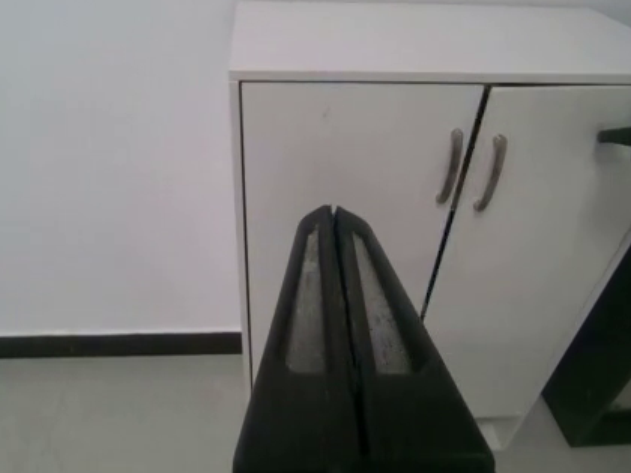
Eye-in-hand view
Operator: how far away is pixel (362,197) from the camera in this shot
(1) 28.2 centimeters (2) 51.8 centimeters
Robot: 2
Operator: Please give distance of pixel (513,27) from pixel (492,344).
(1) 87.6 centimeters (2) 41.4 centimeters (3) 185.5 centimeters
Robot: 2
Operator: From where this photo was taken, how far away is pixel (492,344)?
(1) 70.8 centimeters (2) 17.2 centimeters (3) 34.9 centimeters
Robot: 1
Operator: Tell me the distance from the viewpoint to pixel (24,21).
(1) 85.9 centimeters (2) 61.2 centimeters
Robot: 2
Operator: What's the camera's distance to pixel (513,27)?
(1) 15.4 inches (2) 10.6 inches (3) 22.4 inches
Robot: 3
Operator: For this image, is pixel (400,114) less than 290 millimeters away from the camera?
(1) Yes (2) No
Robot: 2
